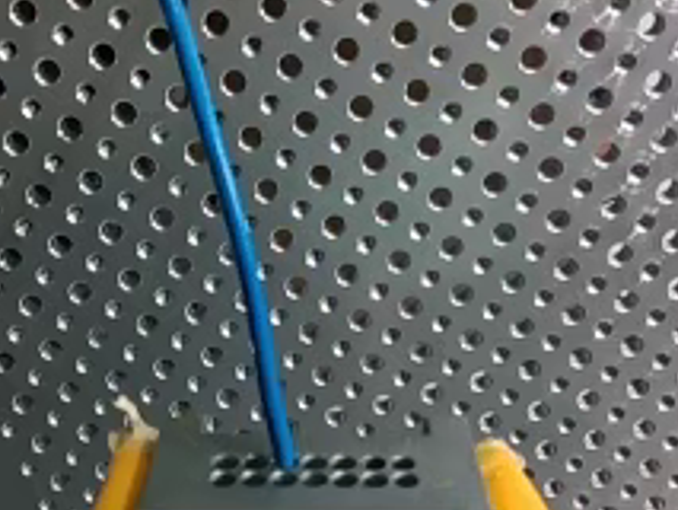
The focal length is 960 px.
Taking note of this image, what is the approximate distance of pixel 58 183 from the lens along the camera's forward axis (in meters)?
0.344

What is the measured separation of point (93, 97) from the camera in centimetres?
33.3

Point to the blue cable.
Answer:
[221, 189]

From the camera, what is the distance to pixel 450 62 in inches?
13.18

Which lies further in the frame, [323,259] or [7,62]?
[323,259]

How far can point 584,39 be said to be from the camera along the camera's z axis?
0.338 m

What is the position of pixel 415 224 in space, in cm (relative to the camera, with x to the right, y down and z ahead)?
(2.9, -1.1, 36.1)

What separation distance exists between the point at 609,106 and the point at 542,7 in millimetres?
43

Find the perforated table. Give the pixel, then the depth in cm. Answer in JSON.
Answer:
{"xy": [657, 237], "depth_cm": 36.3}

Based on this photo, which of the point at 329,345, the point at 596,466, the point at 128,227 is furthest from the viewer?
the point at 596,466

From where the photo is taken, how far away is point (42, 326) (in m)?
0.366

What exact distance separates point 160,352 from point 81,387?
3.6 cm

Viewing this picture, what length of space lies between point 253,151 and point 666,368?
186 mm

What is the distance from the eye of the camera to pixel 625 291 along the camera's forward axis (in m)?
0.376

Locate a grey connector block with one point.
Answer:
(310, 508)

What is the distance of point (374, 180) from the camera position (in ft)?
1.148

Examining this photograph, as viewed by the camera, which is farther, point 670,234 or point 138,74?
point 670,234

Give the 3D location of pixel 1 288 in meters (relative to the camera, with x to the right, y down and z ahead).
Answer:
(-0.129, 0.013, 0.362)

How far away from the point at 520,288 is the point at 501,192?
4.0 cm

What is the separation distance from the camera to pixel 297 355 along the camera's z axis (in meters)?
0.380
